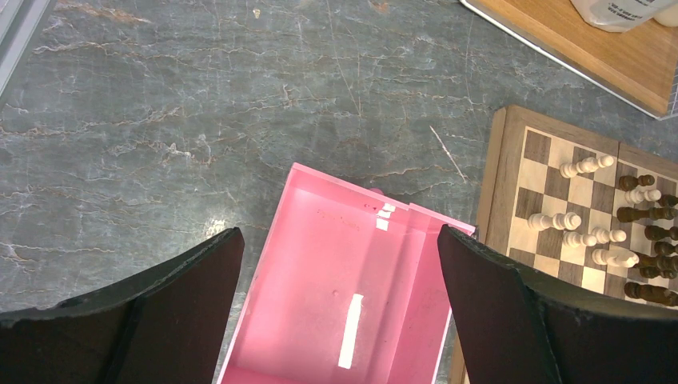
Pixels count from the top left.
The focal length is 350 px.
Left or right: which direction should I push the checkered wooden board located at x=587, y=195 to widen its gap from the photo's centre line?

right

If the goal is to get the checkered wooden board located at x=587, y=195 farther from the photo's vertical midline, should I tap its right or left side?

left

